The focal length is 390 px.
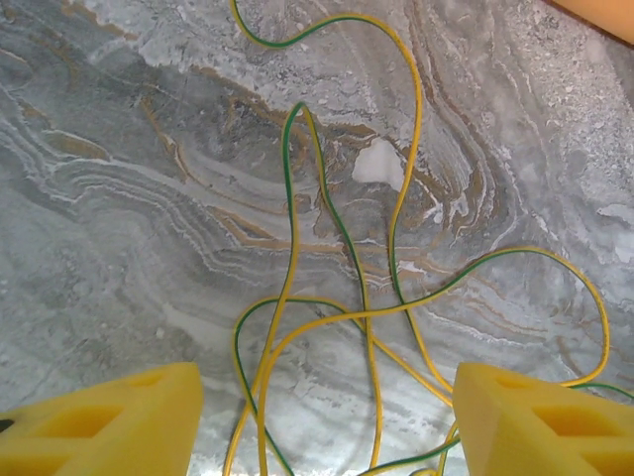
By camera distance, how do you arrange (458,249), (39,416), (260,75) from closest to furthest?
(39,416), (260,75), (458,249)

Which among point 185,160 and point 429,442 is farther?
point 429,442

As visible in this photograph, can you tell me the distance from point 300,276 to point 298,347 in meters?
0.023

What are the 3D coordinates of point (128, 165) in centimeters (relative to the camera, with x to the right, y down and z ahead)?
(-5.5, -2.1, 11.1)

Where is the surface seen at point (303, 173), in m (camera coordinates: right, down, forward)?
(-0.006, -0.021, 0.128)

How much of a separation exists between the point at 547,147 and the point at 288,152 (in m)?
0.113

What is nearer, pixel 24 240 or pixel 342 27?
pixel 24 240

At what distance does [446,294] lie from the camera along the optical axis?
0.144 m

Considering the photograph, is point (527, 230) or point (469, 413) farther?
point (527, 230)

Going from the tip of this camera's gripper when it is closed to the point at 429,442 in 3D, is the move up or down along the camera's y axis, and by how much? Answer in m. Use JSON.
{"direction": "down", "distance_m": 0.038}

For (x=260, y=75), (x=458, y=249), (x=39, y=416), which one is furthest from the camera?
(x=458, y=249)

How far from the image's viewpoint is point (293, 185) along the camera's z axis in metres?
0.126

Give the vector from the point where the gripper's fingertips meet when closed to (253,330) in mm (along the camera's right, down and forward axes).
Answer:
(-23, -7, 27)

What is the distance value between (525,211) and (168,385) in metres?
0.145

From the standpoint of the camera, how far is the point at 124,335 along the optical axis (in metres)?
0.108

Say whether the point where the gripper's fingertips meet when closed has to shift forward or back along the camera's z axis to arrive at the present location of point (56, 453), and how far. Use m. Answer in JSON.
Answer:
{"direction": "back", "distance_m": 0.034}

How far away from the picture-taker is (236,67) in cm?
12.2

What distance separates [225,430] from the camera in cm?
11.6

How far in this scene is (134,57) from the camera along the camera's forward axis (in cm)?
11.2

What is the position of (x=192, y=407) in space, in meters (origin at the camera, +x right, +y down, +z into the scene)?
(-0.030, 0.039, 0.091)

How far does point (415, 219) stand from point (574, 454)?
93mm

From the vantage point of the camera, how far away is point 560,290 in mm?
162

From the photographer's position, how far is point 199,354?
11.5cm

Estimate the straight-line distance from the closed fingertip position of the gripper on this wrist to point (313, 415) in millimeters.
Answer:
39

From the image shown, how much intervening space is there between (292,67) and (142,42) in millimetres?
46

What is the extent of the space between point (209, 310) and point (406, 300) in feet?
0.221

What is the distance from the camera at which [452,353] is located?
143 millimetres
